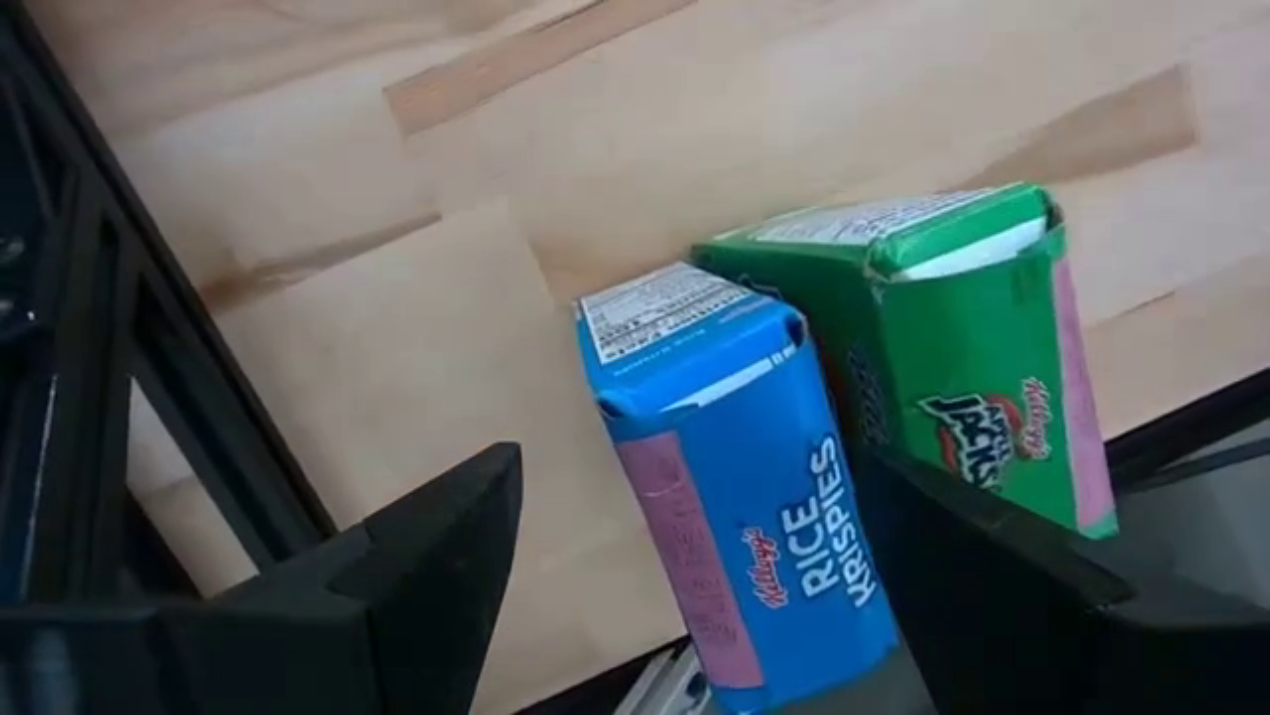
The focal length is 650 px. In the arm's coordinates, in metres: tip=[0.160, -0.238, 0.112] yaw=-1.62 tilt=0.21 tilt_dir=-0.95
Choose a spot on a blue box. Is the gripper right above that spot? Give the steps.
Blue box: pixel (737, 477)
Spot straight below the gripper: (698, 475)
Offset right in the picture ≈ 0.005 m
Offset up in the picture ≈ 0.001 m
Picture right, in the arm's axes = (cos(yaw), sin(yaw)) = (cos(-1.62), sin(-1.62)) = (-0.049, -0.999)
Picture up, in the arm's axes = (-sin(yaw), cos(yaw)) = (0.999, -0.049)
Move = offset right * picture right + offset up * picture up = 0.005 * (-0.049, -0.999) + 0.001 * (0.999, -0.049) = (0.001, -0.005) m
Goal = tip + move = (0.160, -0.238) + (0.001, -0.005) = (0.161, -0.243) m
Distance to move = sqrt(0.001^2 + (-0.005)^2) = 0.005 m
Lined up (within 0.02 m)? 0.005 < 0.02, so yes
